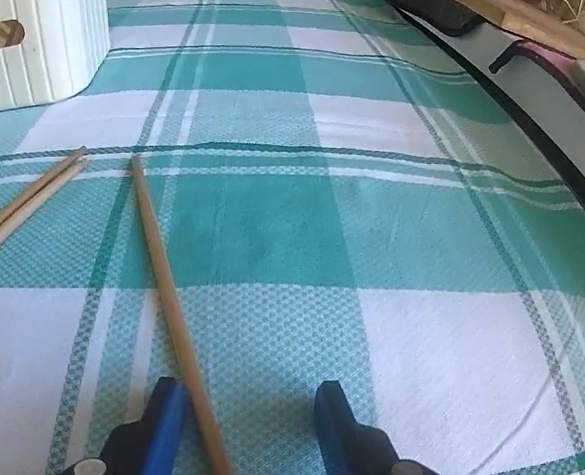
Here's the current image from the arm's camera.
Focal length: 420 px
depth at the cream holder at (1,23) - 19.6 centimetres
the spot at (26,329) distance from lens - 12.6 centimetres
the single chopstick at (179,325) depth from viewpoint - 13.7 centimetres
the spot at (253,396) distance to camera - 12.3 centimetres
